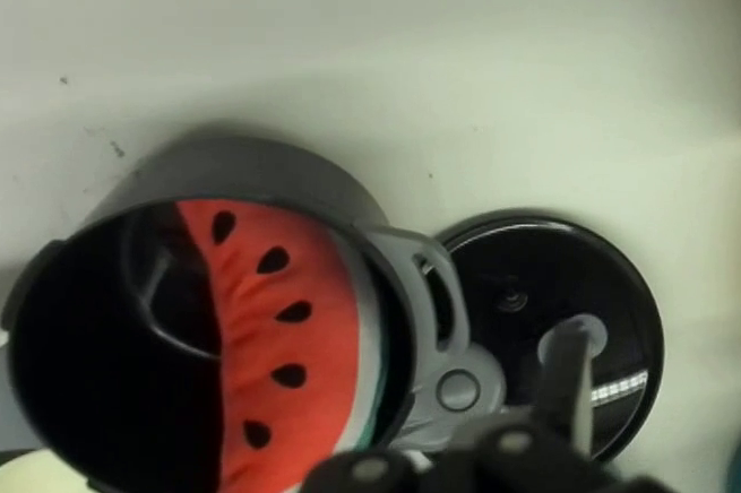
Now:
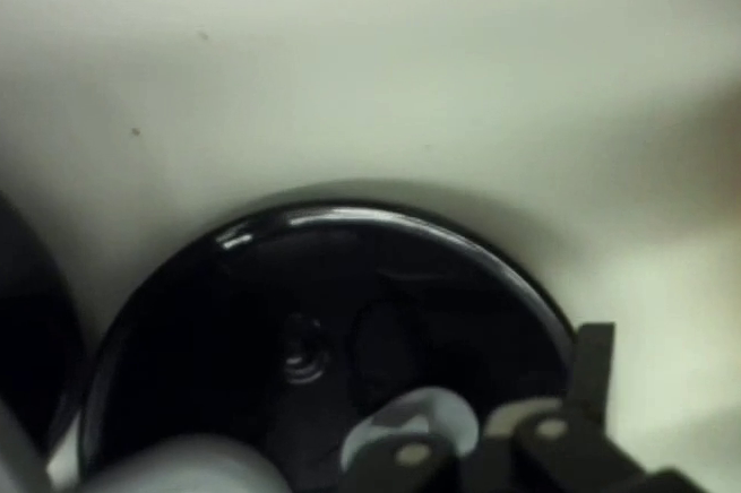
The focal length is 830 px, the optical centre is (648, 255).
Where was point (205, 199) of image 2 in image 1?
[461, 211]
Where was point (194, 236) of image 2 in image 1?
[457, 231]
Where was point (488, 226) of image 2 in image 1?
[604, 231]
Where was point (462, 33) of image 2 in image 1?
[602, 130]
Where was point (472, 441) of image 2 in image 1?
[603, 340]
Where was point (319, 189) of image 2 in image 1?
[521, 208]
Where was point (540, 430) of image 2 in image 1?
on the gripper
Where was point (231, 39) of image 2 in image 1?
[492, 130]
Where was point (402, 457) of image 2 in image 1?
on the gripper
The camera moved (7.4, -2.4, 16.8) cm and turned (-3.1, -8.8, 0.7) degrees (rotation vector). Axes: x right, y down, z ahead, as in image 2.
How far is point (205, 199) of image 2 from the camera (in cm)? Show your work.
Match in image 1: (461, 211)
Lens distortion: small
Corrected for the turn = (461, 211) rotated by (3.1, 8.8, -0.7) degrees = (590, 169)
Shift in x = 590 - 205 = 385 px
Pixels from centre = 590 - 648 = -58 px
Depth = (focal length · move right - pixels from centre · move ahead) / shift = (830 · 7.4 - (-58) · 16.8) / 385 = (6142 - (-974.4)) / 385 = 7116.4 / 385 = 18.5 cm
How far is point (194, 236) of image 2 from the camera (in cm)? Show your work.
Match in image 1: (457, 231)
Lens distortion: small
Corrected for the turn = (457, 231) rotated by (3.1, 8.8, -0.7) degrees = (587, 188)
Shift in x = 587 - 194 = 393 px
Pixels from centre = 587 - 648 = -61 px
Depth = (focal length · move right - pixels from centre · move ahead) / shift = (830 · 7.4 - (-61) · 16.8) / 393 = (6142 - (-1024.8)) / 393 = 7166.8 / 393 = 18.2 cm
